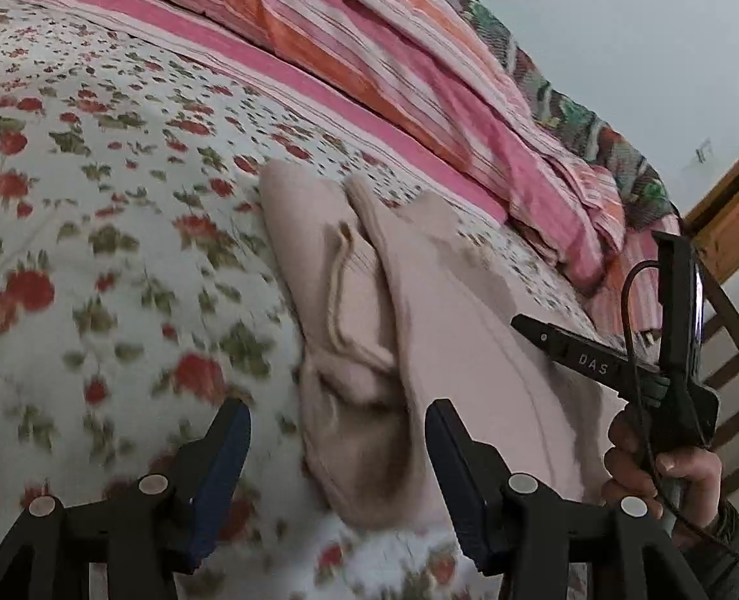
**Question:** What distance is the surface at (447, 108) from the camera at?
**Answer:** 49.3 centimeters.

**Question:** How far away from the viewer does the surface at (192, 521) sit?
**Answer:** 6.5 centimeters.

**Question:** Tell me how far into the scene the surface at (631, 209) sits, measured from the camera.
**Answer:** 73.9 centimeters.

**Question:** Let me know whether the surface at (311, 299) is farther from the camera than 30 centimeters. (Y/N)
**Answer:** N.

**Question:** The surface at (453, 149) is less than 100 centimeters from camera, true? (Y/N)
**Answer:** Y.

